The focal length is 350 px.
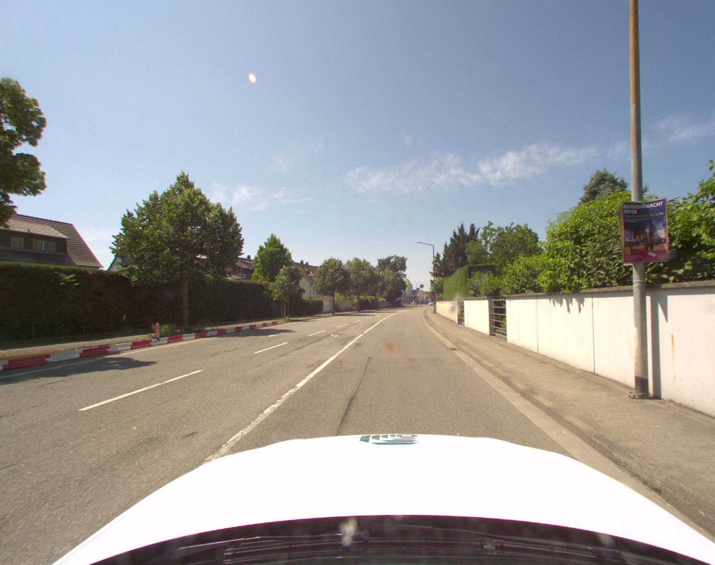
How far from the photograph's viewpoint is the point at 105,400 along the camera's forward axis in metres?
6.07

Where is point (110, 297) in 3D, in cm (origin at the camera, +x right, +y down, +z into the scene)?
(-1401, 90, 2132)

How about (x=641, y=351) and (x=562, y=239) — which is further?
(x=562, y=239)

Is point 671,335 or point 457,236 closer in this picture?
point 671,335

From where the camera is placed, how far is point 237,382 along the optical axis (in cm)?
710

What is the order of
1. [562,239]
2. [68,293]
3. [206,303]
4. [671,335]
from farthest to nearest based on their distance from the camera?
[206,303] > [68,293] > [562,239] > [671,335]

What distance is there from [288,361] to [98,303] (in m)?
16.8

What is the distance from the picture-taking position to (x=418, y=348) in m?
11.2

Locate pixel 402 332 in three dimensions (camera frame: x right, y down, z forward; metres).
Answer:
(2.37, 2.53, 17.79)

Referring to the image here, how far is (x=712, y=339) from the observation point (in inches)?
147

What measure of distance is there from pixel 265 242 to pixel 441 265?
104 feet

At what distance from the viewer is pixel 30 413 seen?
5423 millimetres

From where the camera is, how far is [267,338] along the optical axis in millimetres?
16507

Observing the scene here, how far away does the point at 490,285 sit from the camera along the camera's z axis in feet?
49.9

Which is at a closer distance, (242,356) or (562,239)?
(562,239)

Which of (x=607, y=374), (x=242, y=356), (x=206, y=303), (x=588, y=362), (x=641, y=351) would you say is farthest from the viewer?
(x=206, y=303)

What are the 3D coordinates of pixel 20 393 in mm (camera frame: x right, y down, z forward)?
(-5998, 1983, 6722)

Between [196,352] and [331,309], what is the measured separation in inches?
1688

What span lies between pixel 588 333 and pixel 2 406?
10048mm

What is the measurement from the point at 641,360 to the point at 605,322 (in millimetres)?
1296

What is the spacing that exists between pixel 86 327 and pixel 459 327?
2022 centimetres

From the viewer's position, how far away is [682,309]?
165 inches

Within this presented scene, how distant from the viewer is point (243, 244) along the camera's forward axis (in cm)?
2296
